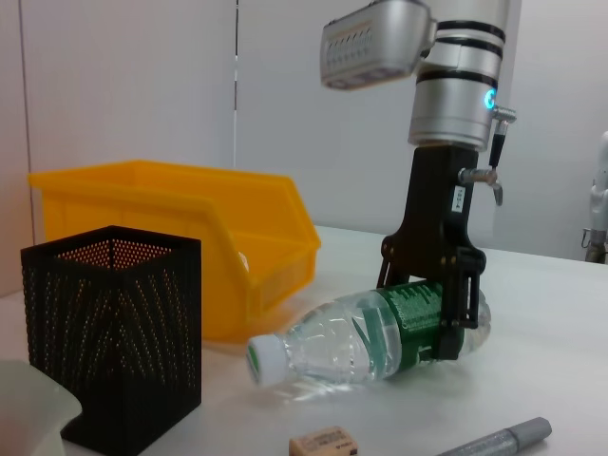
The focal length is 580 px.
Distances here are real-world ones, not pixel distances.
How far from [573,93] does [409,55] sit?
88.23 inches

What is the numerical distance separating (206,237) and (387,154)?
1.554 feet

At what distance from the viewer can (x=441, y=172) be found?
1.360 ft

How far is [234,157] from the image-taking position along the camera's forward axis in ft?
3.054

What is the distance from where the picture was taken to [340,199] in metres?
0.888

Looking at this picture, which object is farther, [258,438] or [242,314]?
[242,314]

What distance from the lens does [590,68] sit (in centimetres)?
226.7

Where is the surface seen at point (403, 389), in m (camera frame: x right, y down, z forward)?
(0.075, 0.113, 0.413)

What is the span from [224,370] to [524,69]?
89.56 inches

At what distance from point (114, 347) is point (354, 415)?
162mm

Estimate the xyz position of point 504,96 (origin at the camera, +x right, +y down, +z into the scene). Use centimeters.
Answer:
(27.8, -18.0, 78.2)

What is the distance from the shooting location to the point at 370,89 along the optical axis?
838mm

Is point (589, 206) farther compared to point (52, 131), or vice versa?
point (589, 206)

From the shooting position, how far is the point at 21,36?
531 mm

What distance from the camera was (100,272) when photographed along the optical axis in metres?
0.298

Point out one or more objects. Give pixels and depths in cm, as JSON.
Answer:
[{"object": "grey pen-shaped stick", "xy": [499, 442], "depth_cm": 33.2}, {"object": "eraser", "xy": [323, 442], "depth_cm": 32.5}, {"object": "pen holder", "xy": [115, 332], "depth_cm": 30.3}, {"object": "trash can", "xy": [191, 218], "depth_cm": 43.9}, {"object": "bottle", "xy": [332, 347], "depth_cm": 37.6}]

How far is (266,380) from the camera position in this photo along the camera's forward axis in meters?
0.355

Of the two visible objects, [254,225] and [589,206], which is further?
[589,206]
